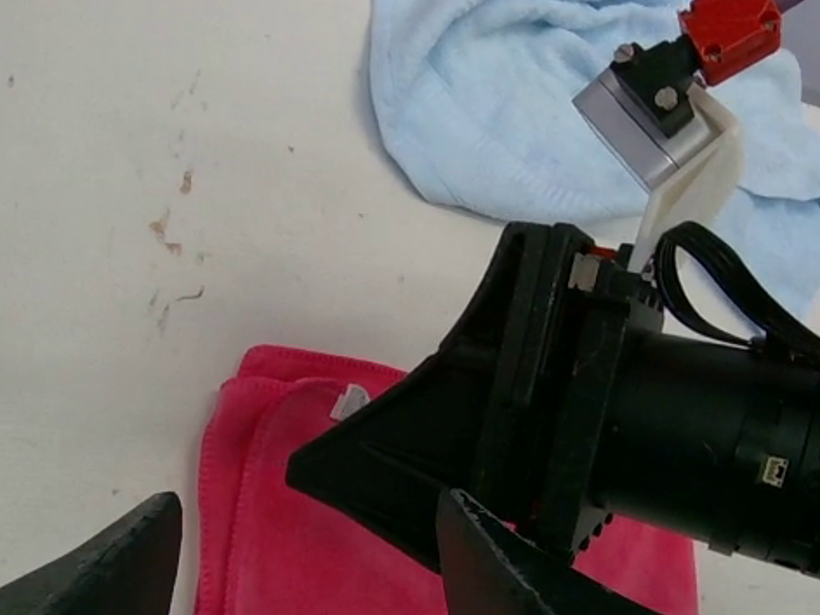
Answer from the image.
Toward the red towel located at (304, 595), the blue towel located at (485, 51) must move in the image in this vertical direction: down.
To avoid the red towel located at (304, 595), the gripper should sidestep right.
If the blue towel located at (485, 51) were picked up and set down at the red towel located at (304, 595), it would have traveled across the image to the left.
